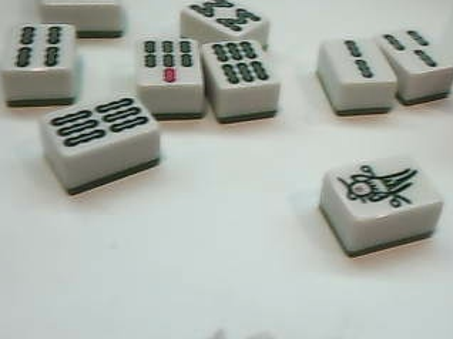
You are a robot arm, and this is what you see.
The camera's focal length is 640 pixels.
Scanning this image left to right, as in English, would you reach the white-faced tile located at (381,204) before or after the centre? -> after
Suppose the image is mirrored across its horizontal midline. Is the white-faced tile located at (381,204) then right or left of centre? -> right
